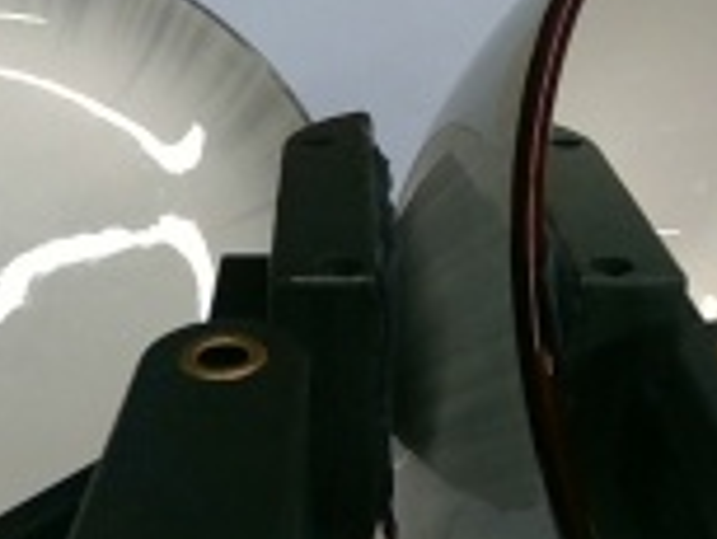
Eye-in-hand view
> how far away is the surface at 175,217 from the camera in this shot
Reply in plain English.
Roughly 0.258m.
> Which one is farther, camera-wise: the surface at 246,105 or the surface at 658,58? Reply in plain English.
The surface at 246,105 is more distant.
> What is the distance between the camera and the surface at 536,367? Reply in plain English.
Looks like 0.070m.
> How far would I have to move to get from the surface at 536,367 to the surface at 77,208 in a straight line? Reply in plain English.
They're about 0.202m apart.
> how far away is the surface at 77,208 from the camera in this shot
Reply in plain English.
Its depth is about 0.253m.
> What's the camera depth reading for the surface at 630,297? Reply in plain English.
The camera is 0.071m from the surface at 630,297.
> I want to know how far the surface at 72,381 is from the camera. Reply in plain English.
0.235m or so.
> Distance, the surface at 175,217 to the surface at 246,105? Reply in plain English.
It's about 0.034m.
